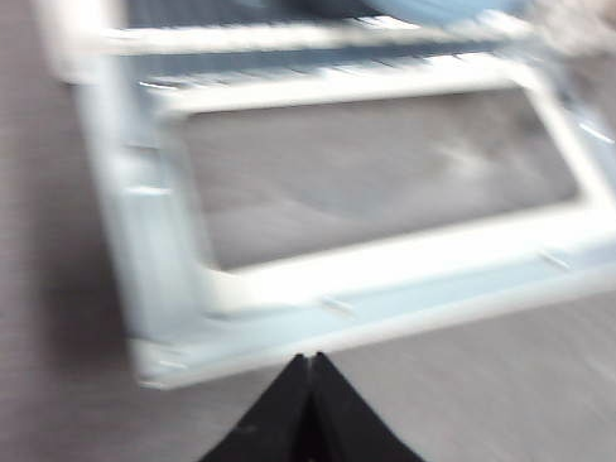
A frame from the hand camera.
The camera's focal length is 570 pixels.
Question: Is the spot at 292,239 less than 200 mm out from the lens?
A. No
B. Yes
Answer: A

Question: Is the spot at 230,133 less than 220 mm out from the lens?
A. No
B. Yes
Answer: A

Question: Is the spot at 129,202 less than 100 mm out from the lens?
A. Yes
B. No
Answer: B

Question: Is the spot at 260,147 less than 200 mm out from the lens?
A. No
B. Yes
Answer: A

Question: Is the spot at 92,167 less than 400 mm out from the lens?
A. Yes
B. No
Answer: A

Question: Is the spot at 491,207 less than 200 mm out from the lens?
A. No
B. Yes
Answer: A

